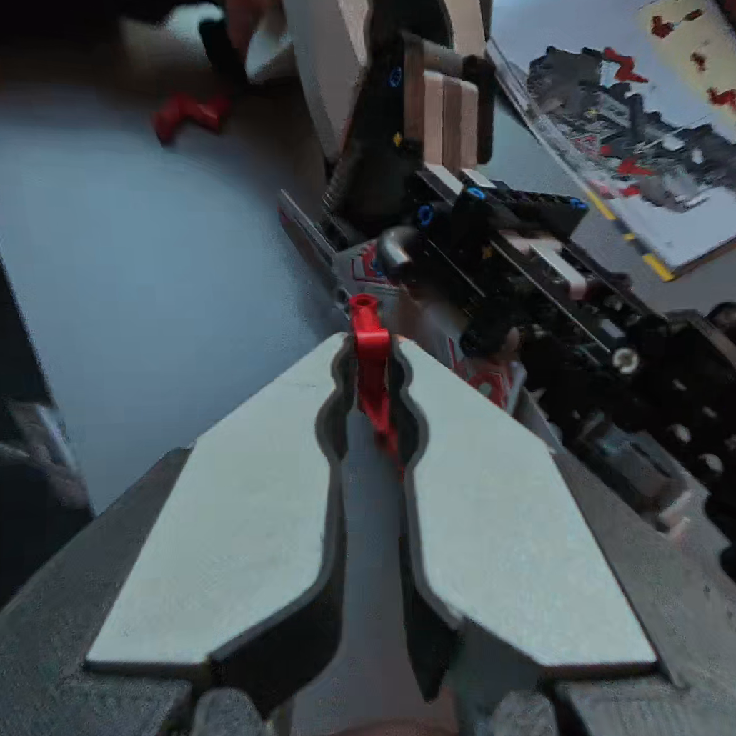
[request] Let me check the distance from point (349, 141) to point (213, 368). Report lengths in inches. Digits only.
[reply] 3.9
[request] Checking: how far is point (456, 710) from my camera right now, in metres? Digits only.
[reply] 0.165
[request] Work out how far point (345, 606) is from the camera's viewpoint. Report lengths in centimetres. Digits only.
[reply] 18.5
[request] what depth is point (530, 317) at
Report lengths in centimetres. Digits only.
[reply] 14.0
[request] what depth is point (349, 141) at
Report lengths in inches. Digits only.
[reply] 7.0
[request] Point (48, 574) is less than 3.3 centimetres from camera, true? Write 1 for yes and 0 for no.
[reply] 0
